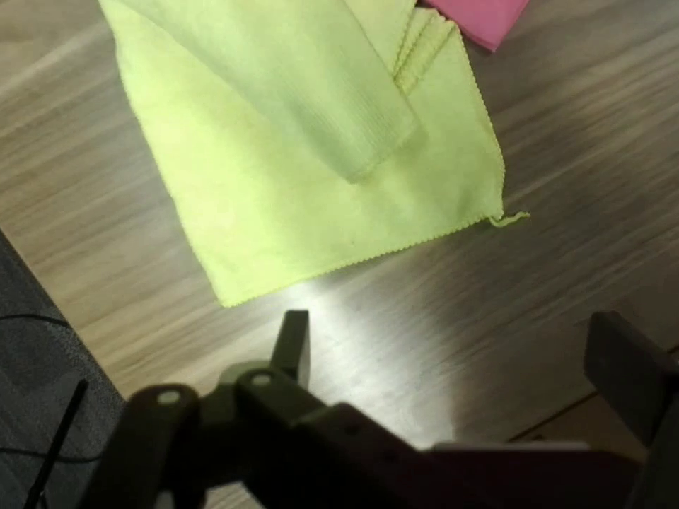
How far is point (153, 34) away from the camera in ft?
0.778

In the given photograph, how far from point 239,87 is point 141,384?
16.9cm

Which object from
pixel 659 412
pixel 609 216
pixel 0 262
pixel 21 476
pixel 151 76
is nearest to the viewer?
pixel 659 412

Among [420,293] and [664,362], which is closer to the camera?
[664,362]

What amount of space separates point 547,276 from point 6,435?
1194mm

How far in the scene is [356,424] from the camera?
0.092 metres

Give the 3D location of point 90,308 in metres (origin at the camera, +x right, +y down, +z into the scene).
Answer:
(-0.131, 0.029, 0.277)

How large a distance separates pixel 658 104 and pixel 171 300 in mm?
268

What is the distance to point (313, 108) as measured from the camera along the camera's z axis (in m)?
0.215

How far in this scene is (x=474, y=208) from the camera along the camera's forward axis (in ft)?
0.850

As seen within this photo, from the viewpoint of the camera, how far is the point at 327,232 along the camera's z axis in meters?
0.262

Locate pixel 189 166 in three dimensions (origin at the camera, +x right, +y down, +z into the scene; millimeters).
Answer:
(-73, -43, 253)

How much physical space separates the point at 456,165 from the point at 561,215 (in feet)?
0.209

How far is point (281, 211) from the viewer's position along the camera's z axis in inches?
10.18

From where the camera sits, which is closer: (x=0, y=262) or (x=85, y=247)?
(x=85, y=247)

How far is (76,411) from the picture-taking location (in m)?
1.036

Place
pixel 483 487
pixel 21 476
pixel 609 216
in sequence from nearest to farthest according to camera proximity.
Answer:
pixel 483 487 < pixel 609 216 < pixel 21 476

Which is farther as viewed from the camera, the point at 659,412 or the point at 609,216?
the point at 609,216

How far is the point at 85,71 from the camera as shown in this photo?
0.255 meters

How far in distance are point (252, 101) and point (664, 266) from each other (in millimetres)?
227

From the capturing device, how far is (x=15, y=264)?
101.8 centimetres

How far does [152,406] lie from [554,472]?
7.6 centimetres

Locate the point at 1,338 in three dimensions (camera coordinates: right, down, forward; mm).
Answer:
(-672, 168, 1047)
